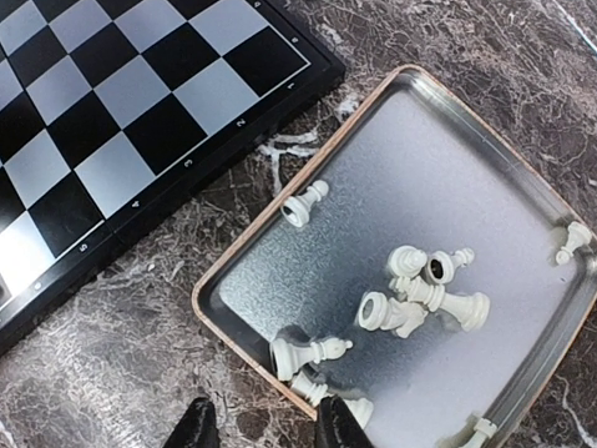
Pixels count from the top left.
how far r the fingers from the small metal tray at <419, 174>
0.156 meters.
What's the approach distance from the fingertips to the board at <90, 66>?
0.161 meters.
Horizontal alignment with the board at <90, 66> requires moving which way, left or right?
Left.
